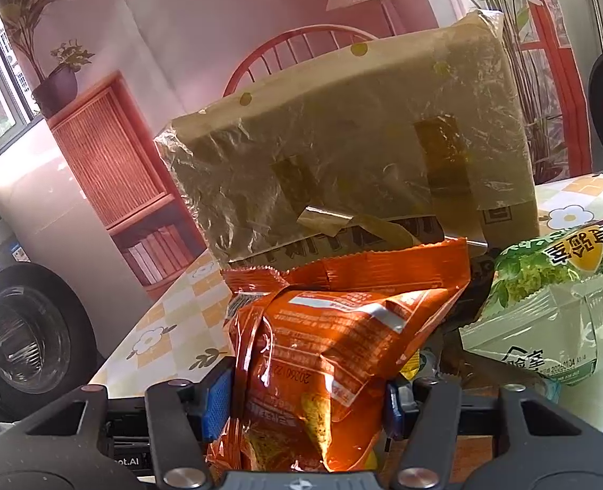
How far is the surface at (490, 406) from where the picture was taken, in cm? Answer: 8.2 centimeters.
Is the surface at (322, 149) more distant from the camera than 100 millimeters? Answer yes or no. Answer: Yes.
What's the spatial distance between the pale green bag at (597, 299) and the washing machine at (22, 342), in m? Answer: 1.521 meters.
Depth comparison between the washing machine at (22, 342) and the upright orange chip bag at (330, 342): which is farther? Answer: The washing machine.
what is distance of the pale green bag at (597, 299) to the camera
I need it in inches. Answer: 6.1 inches.
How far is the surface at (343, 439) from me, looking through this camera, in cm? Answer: 10.1 centimeters.
